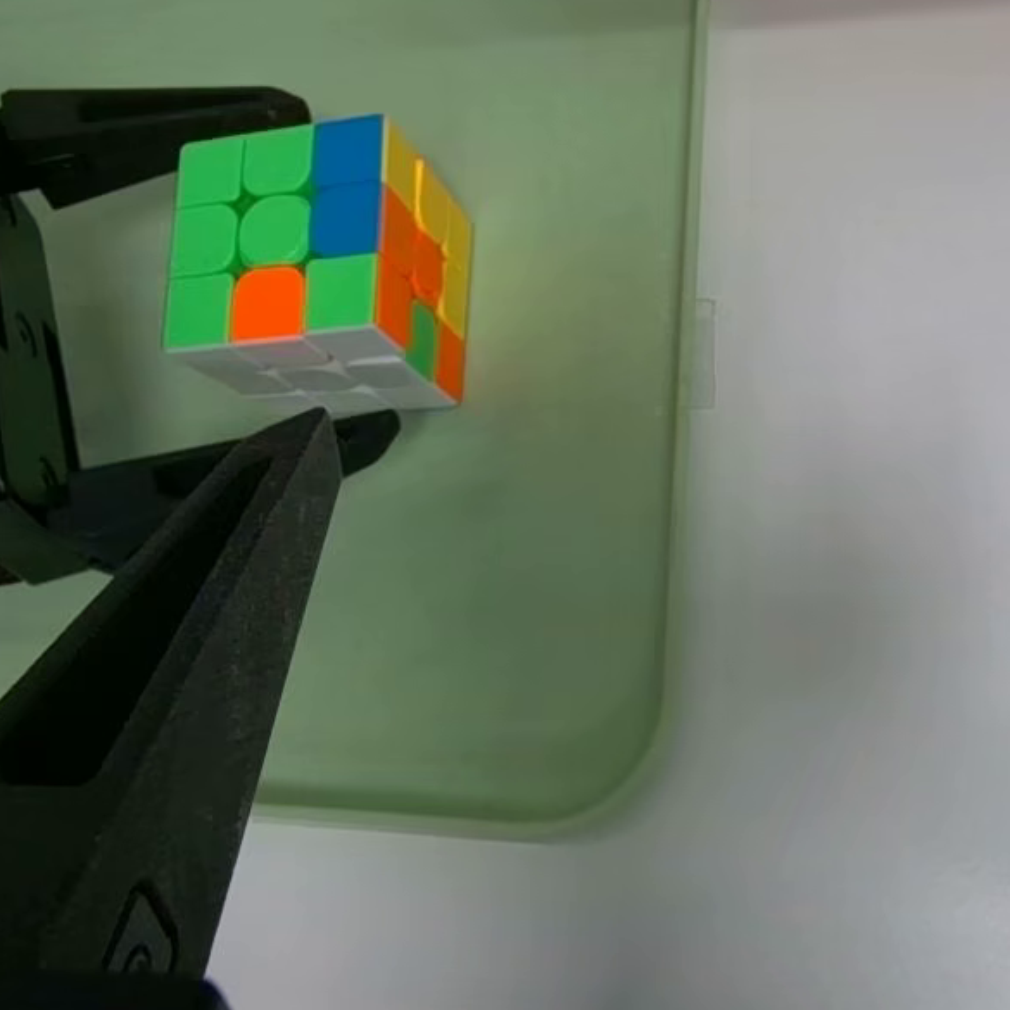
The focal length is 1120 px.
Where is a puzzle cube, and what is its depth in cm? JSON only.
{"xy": [320, 232], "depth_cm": 26.4}
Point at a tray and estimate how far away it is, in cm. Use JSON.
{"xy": [489, 16], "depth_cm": 34.0}
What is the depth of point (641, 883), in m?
0.269
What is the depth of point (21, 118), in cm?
27.7
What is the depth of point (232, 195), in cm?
27.1
